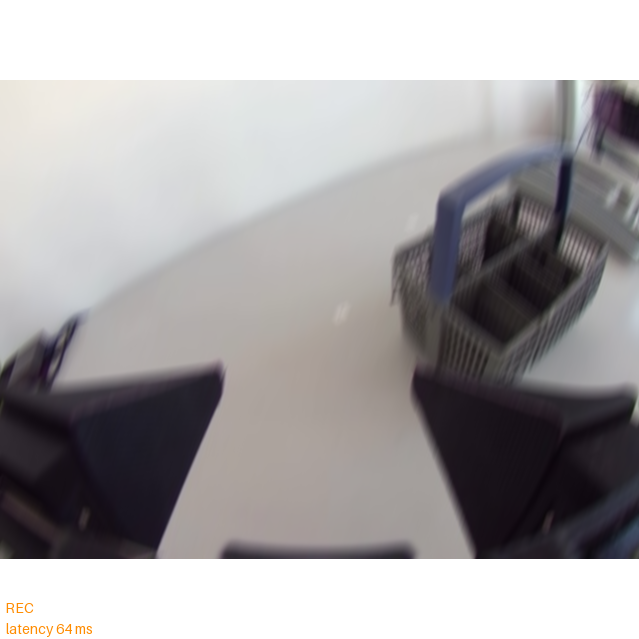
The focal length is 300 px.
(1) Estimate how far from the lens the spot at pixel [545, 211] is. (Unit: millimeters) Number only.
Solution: 284
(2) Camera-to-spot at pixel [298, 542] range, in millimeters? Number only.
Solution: 236
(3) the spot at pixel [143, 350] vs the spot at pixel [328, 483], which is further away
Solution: spot at pixel [143, 350]
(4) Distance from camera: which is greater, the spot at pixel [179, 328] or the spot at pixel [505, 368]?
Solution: spot at pixel [179, 328]
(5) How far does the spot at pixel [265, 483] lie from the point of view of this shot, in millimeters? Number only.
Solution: 284
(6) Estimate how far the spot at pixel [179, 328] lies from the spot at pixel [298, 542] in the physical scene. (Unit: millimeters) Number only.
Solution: 387
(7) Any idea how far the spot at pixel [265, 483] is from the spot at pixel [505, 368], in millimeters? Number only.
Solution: 257
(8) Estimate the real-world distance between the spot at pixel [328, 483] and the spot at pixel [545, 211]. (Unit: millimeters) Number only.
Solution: 405
